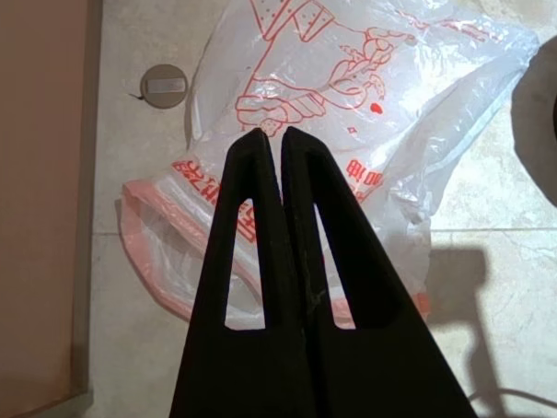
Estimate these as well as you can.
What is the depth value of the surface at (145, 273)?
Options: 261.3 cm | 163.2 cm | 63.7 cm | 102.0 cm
63.7 cm
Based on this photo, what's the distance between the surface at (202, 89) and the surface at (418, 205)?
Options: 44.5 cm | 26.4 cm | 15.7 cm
26.4 cm
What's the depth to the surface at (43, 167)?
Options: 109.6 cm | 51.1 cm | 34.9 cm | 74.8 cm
51.1 cm
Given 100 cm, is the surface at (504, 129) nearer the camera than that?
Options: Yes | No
Yes
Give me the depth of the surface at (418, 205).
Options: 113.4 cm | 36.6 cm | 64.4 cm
64.4 cm
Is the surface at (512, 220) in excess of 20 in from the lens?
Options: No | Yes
Yes
